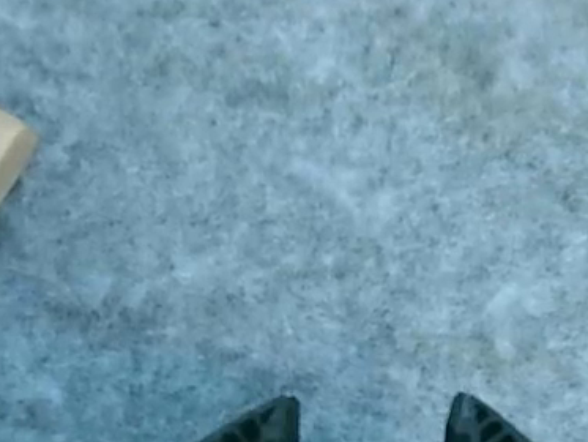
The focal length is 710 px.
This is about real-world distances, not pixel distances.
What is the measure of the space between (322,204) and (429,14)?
0.169 feet

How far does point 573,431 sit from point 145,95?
0.379 ft

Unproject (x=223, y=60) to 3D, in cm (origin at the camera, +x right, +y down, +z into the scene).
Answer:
(-1.6, -3.6, 16.5)

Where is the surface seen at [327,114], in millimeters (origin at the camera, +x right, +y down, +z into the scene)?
(7, -23, 160)

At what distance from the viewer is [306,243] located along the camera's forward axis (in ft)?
0.495

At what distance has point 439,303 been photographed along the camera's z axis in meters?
0.145

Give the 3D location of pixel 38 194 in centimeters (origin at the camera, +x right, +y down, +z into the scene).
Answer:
(-5.4, -0.5, 15.8)

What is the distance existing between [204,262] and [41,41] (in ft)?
0.211

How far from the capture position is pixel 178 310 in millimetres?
148

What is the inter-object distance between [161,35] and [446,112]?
6.6cm

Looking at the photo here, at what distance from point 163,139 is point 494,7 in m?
0.081

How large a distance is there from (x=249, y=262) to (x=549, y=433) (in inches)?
2.77

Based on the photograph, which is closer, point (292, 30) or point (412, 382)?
point (412, 382)

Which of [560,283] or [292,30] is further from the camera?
[292,30]

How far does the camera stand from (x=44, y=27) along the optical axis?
0.170 metres

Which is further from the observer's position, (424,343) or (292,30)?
(292,30)

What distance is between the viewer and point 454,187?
0.153 meters

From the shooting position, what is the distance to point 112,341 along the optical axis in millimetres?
147

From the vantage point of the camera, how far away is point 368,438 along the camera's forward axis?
0.453 ft

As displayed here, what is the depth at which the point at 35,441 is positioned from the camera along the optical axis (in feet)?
0.465

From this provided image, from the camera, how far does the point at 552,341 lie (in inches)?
5.57
